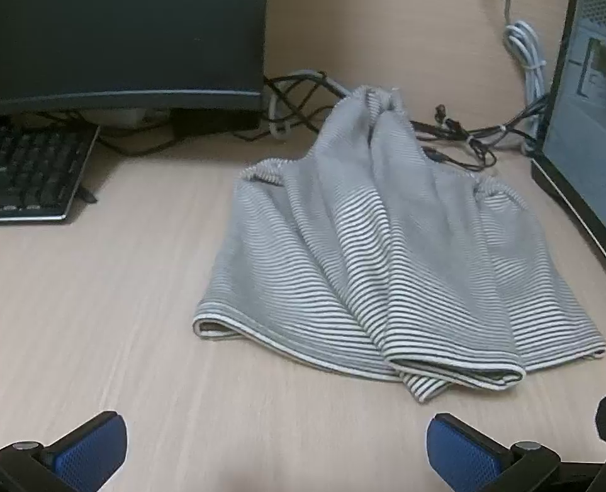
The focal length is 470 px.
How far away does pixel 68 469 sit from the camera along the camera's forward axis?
8.9 centimetres

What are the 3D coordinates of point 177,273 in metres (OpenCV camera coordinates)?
(-0.097, 0.021, 0.358)

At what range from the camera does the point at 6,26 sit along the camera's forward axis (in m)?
0.373

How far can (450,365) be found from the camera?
0.250m

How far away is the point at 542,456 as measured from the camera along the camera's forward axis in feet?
0.275

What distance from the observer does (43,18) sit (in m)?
0.374

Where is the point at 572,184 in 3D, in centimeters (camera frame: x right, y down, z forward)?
(31.0, -7.9, 47.7)

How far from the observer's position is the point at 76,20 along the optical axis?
37.7cm

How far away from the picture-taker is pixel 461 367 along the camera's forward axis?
0.248m

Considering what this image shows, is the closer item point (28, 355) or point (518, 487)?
point (518, 487)

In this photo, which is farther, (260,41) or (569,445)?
(260,41)

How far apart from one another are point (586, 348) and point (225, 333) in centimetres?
26.1

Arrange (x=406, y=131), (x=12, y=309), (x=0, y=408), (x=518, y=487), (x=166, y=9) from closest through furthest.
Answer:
(x=518, y=487), (x=0, y=408), (x=12, y=309), (x=166, y=9), (x=406, y=131)

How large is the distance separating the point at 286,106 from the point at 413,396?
395 millimetres

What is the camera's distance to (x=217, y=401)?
0.264 m

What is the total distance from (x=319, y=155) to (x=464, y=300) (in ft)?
0.602

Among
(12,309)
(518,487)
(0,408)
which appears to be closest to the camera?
(518,487)

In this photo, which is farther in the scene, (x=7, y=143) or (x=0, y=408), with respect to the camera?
(x=7, y=143)

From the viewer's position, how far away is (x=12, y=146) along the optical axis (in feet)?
1.395

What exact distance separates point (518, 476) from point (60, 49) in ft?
1.588

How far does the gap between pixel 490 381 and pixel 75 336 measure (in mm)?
274

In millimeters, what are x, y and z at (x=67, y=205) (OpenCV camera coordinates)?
(-217, -43, 399)

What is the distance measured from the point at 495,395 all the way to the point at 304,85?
42.5 centimetres
